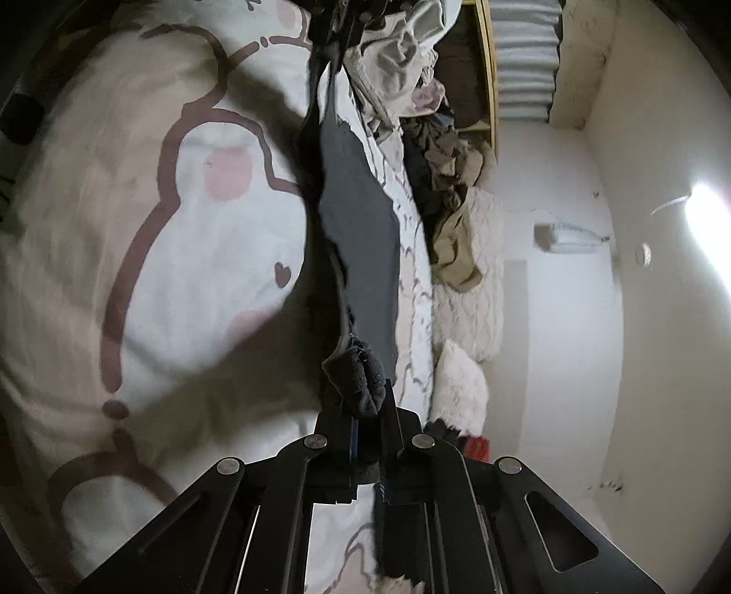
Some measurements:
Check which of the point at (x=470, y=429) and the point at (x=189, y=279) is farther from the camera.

the point at (x=470, y=429)

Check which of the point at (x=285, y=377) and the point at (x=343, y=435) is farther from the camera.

the point at (x=285, y=377)

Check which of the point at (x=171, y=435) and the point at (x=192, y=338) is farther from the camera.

the point at (x=192, y=338)

